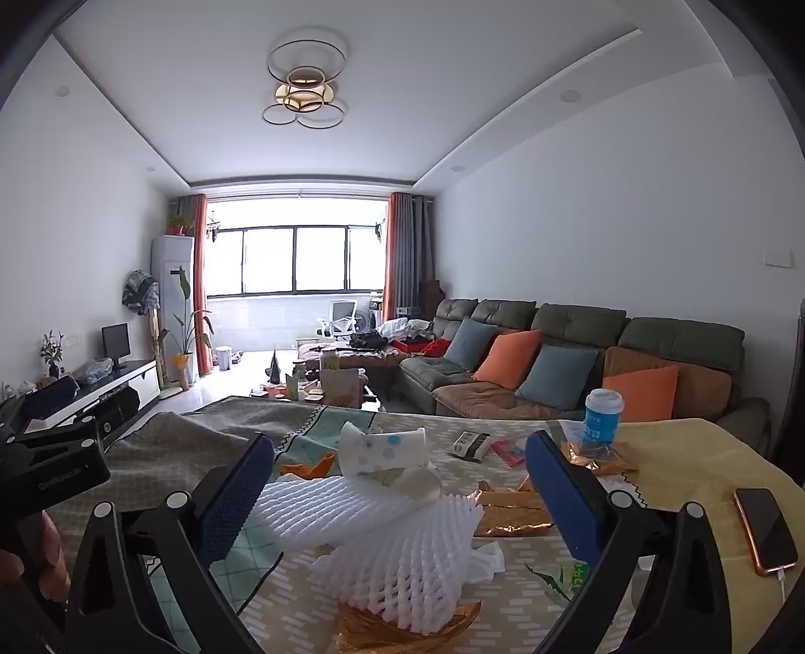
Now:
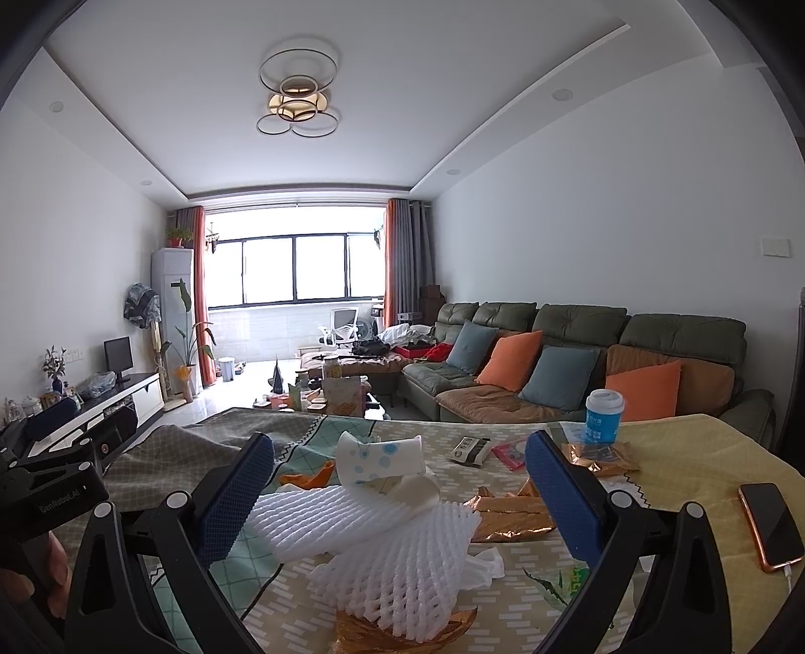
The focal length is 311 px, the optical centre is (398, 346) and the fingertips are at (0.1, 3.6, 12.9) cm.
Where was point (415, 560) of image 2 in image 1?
[419, 553]
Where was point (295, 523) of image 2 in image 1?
[298, 513]
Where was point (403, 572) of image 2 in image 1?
[408, 564]
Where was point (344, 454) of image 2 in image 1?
[348, 444]
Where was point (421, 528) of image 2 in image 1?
[425, 520]
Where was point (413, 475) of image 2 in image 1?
[415, 468]
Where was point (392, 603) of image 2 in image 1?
[397, 595]
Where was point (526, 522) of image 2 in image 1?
[526, 517]
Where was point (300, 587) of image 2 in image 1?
[300, 579]
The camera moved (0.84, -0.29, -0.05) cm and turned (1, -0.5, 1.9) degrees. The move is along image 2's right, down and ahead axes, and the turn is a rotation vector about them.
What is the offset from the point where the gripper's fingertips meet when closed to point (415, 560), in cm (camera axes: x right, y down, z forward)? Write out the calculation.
In image 1: (419, 553)
Lens distortion: too large to triangulate
Depth by eye ≈ 15.4 cm
Right of the camera ≈ 1.0 cm
Down from the camera ≈ 12.9 cm
Offset = (right, down, depth) − fingertips = (1.0, 12.9, 15.4) − (0.1, 3.6, 12.9) = (0.9, 9.3, 2.5) cm
Is that point where the fingertips would close? no
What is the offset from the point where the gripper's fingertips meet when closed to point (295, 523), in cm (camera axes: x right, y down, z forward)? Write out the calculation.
In image 1: (298, 513)
Lens distortion: too large to triangulate
Depth by eye ≈ 18.1 cm
Right of the camera ≈ -7.1 cm
Down from the camera ≈ 12.2 cm
Offset = (right, down, depth) − fingertips = (-7.1, 12.2, 18.1) − (0.1, 3.6, 12.9) = (-7.2, 8.6, 5.2) cm
Is that point where the fingertips would close? no
